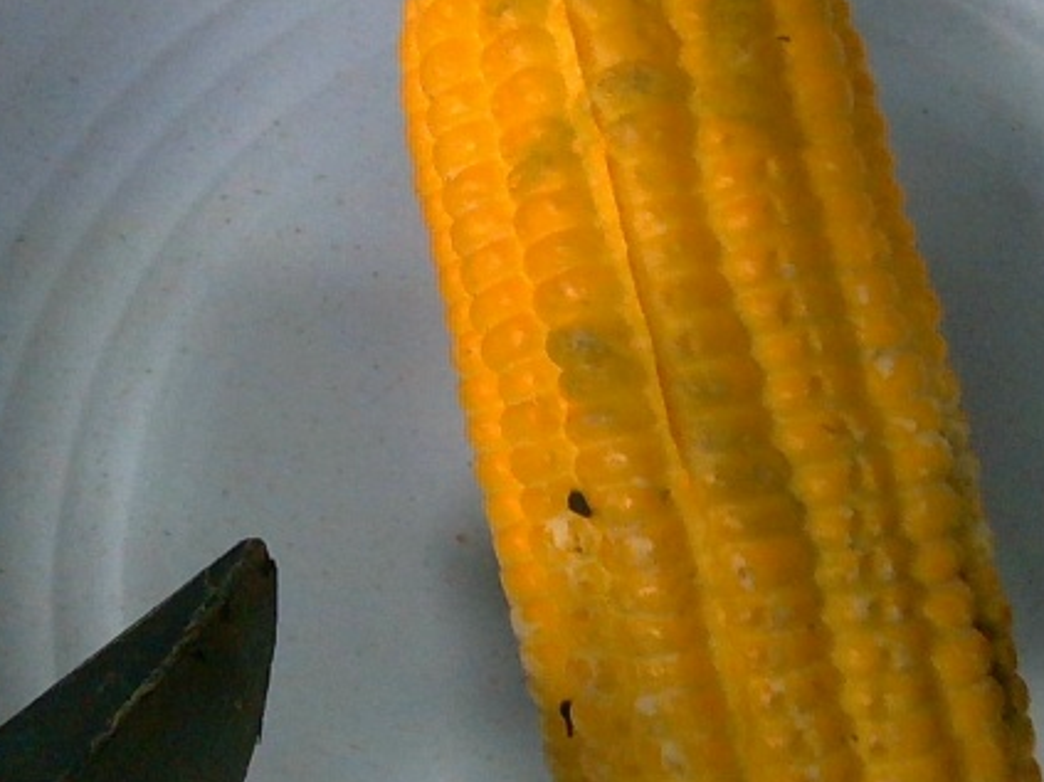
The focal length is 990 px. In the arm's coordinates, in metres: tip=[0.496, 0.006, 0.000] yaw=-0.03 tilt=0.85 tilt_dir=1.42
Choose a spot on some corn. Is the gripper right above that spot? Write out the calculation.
Corn: at (697, 358)
Where the gripper would land: (675, 562)
Gap right in the picture ≈ -0.003 m
Gap up in the picture ≈ 0.015 m
Picture right, in the arm's axes = (cos(yaw), sin(yaw)) = (cos(-0.03), sin(-0.03)) = (1.000, -0.030)
Picture up, in the arm's axes = (-sin(yaw), cos(yaw)) = (0.030, 1.000)
Move = gap right × picture right + gap up × picture up = -0.003 × (1.000, -0.030) + 0.015 × (0.030, 1.000) = (-0.003, 0.015) m
Goal = tip + move = (0.496, 0.006) + (-0.003, 0.015) = (0.493, 0.021) m
Length of the move = √((-0.003)² + 0.015²) = 0.015 m
Lined up (within 0.02 m)? 0.015 < 0.02, so yes
